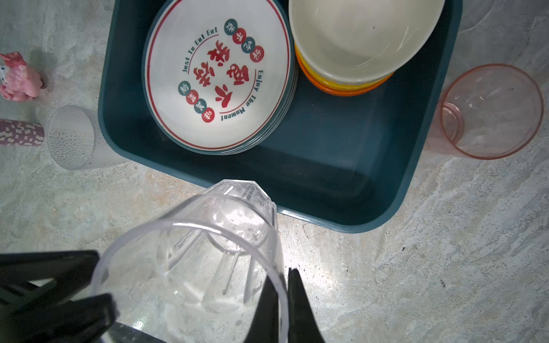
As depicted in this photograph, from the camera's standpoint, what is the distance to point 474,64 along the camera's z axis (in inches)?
8.89

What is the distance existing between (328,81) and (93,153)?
27.6cm

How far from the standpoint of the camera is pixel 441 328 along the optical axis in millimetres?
242

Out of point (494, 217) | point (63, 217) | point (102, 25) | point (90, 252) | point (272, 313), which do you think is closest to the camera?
point (272, 313)

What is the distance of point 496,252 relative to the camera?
0.23m

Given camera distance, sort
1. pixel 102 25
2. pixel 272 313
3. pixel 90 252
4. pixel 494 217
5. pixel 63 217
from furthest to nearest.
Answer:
1. pixel 63 217
2. pixel 102 25
3. pixel 494 217
4. pixel 90 252
5. pixel 272 313

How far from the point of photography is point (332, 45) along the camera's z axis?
0.20m

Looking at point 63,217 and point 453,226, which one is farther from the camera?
point 63,217

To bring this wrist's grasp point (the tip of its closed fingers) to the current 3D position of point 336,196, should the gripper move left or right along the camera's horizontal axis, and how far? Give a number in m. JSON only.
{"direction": "right", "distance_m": 0.071}

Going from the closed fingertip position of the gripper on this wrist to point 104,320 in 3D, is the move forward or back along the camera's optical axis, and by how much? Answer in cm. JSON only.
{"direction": "back", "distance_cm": 1.8}

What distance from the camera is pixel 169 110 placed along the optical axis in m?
0.25

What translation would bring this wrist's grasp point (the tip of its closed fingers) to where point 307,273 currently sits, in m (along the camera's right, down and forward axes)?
(0.036, 0.086, 0.174)

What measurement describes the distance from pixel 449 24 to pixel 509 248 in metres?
0.25

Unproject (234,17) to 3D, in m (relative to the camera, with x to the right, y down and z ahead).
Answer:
(-0.060, -0.177, 0.240)

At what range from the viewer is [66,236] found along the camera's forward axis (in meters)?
0.34

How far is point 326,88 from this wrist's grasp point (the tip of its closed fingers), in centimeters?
16.9

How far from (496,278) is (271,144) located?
31.3 centimetres

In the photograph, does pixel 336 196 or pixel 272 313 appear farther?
pixel 336 196

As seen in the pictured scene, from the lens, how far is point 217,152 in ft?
0.76

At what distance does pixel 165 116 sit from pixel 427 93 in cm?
29.3

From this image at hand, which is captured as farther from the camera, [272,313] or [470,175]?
[470,175]

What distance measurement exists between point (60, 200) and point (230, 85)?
0.37m

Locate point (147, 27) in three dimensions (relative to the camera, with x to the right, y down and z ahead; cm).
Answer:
(-17.5, -17.1, 25.0)

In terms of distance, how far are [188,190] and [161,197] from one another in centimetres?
5.0

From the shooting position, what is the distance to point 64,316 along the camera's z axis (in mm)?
67

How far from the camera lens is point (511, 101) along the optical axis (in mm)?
155

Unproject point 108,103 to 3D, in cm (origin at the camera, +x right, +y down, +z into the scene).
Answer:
(-20.9, -7.3, 23.2)
